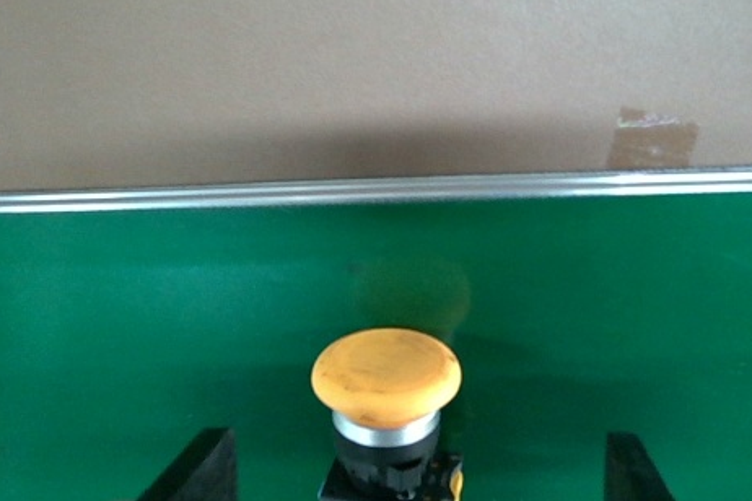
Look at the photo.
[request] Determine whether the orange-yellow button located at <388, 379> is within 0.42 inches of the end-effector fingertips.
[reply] No
